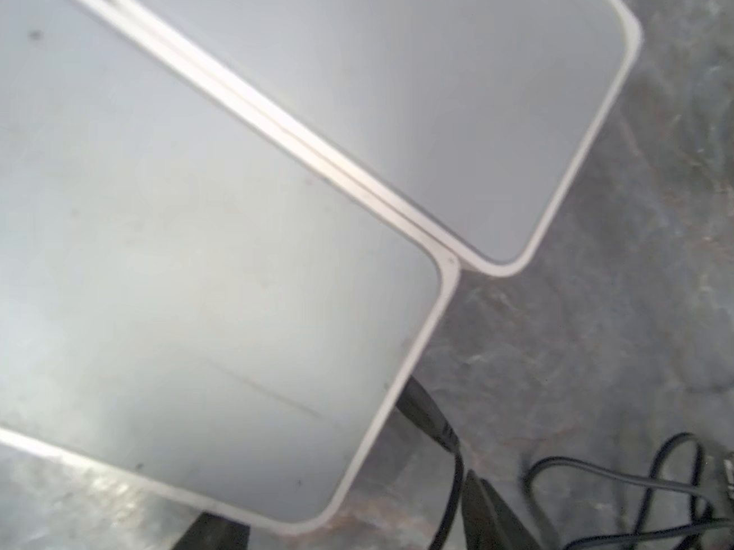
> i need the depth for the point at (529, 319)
4.9 inches
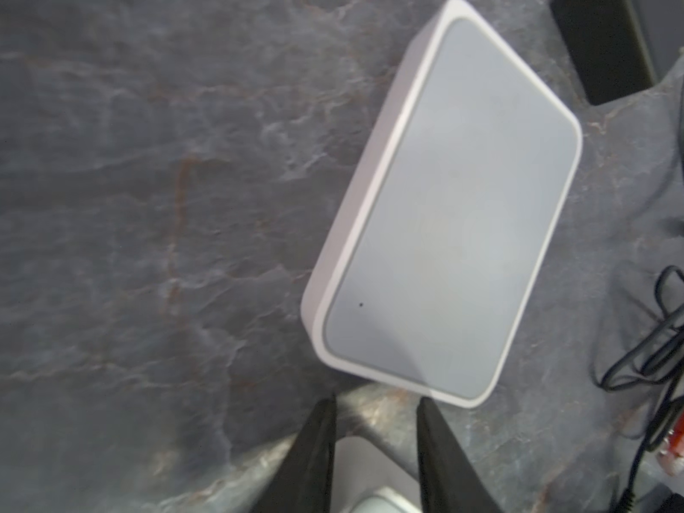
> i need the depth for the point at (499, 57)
3.3 inches
